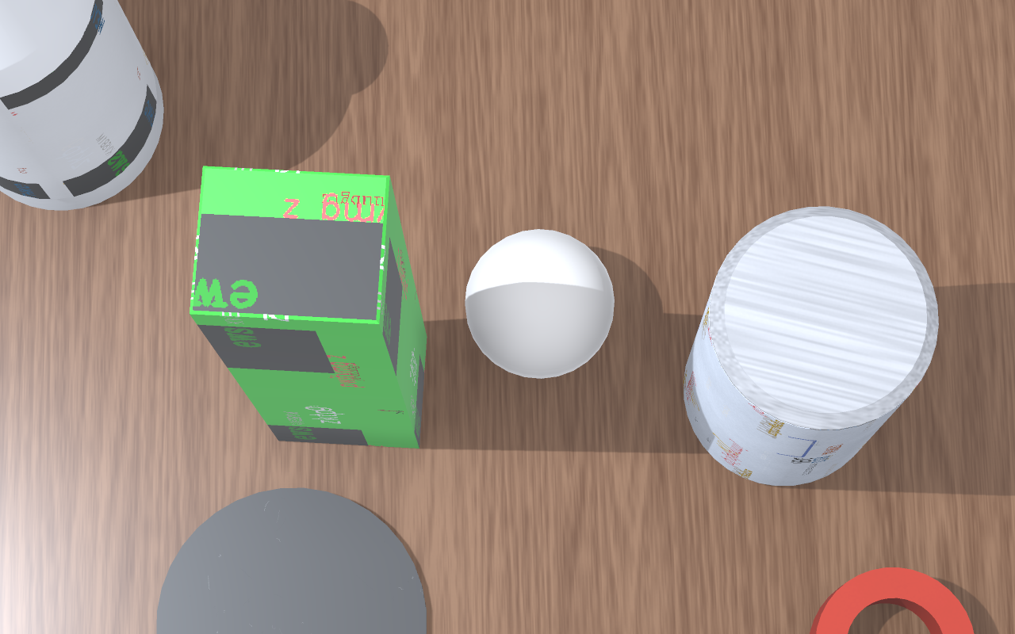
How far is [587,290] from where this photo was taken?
0.713 metres

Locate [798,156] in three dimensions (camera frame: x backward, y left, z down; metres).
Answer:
(-0.768, -0.102, -0.056)

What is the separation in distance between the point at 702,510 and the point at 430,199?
0.143 m

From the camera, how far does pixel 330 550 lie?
73.6 centimetres

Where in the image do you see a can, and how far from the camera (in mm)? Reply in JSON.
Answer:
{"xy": [808, 344], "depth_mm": 629}

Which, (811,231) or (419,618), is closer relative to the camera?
(811,231)

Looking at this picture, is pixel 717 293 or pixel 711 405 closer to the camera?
pixel 717 293

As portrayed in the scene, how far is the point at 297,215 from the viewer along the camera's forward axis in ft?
1.835

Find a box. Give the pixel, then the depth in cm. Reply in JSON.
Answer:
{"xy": [312, 303], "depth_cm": 55.4}

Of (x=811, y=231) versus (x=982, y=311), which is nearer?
(x=811, y=231)

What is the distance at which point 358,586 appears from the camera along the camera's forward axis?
734mm

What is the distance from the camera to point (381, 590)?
2.406ft

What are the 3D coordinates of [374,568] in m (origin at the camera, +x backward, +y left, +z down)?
(-0.735, 0.044, 0.084)

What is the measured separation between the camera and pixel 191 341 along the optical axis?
2.482ft

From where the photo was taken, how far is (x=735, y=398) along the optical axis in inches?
25.29

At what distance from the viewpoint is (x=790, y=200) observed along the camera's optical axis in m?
0.765

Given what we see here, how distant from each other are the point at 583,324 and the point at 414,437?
6.8 centimetres

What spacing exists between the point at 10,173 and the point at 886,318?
0.958 ft

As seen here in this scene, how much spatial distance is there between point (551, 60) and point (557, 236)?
8.4cm
